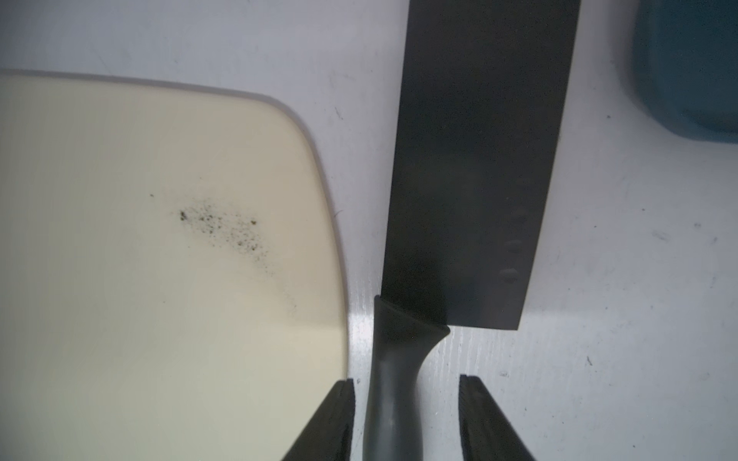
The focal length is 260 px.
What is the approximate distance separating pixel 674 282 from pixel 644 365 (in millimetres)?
42

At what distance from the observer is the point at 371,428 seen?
12.2cm

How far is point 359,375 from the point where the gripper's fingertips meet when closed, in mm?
44

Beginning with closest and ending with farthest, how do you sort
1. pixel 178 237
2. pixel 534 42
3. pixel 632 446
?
1. pixel 534 42
2. pixel 178 237
3. pixel 632 446

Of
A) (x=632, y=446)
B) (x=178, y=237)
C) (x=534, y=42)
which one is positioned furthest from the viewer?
(x=632, y=446)

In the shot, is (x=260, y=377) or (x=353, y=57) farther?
(x=260, y=377)

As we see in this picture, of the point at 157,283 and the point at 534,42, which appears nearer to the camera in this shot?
the point at 534,42

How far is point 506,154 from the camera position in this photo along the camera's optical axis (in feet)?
0.344

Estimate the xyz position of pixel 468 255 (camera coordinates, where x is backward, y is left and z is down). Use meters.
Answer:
(-0.113, -0.043, 0.009)

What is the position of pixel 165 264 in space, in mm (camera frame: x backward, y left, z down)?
(-121, 97, 14)

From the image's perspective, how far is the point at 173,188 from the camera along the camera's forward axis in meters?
0.113

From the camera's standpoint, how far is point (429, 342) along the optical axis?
116mm

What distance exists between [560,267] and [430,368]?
7.7 cm

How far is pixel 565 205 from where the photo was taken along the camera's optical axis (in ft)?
0.374

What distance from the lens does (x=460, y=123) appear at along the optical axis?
0.104 meters

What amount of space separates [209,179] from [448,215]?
0.344ft

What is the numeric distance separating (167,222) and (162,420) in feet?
0.343

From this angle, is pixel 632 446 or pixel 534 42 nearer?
pixel 534 42

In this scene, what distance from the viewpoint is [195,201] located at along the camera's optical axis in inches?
4.51

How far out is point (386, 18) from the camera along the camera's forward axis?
3.92 inches

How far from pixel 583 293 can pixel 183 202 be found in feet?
0.621

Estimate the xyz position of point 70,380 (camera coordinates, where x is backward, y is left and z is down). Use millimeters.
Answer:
(-135, 159, 72)

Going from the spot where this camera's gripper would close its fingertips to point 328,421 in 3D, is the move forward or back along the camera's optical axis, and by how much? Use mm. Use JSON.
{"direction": "back", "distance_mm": 23}

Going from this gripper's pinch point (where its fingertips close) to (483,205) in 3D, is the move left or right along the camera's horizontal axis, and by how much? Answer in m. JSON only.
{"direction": "right", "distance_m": 0.042}

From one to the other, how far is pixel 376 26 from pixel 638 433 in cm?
22.8

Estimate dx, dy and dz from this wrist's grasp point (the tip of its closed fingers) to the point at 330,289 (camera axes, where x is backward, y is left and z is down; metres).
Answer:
(-0.028, 0.024, -0.026)

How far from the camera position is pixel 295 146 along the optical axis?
0.109 metres
